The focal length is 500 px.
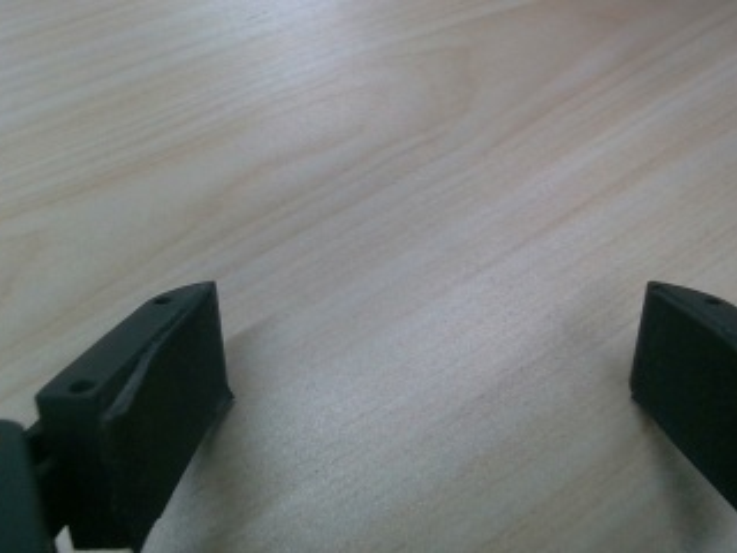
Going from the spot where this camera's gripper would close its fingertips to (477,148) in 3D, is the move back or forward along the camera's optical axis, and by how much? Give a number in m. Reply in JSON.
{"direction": "forward", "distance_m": 0.025}

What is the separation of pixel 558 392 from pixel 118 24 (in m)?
0.174

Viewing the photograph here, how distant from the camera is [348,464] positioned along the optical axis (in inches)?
3.94

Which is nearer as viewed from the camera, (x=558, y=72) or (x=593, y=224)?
(x=593, y=224)

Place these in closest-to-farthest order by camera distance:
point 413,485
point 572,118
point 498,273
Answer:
point 413,485, point 498,273, point 572,118

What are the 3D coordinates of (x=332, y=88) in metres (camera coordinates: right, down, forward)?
(-0.011, -0.056, 0.150)

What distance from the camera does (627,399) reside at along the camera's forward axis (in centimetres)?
10.5

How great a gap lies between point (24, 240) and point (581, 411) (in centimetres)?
13.8

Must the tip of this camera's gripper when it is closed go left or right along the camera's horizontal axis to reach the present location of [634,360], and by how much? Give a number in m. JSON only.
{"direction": "right", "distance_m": 0.041}

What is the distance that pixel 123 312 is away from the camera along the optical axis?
0.117 meters

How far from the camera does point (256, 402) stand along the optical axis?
0.349ft

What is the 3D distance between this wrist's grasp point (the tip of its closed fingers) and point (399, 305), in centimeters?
0.6

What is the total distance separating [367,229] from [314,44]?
72 mm

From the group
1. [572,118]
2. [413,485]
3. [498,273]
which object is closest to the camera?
[413,485]

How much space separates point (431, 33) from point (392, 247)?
8.3cm

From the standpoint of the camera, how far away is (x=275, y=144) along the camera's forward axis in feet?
0.458

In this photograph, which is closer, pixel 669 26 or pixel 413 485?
pixel 413 485

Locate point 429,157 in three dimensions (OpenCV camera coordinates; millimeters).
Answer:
(17, -32, 136)

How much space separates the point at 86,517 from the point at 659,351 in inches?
3.50

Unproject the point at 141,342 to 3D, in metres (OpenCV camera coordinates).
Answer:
(-0.031, 0.009, 0.069)

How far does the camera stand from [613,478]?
9.8cm

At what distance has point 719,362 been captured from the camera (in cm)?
7.1

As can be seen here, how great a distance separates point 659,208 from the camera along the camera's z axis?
12.8 centimetres

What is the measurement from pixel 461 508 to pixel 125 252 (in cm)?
9.7

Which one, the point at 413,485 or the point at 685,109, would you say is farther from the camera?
the point at 685,109

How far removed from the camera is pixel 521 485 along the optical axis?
0.320 ft

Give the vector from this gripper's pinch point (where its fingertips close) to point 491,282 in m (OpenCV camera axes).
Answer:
(0.017, -0.006, 0.005)
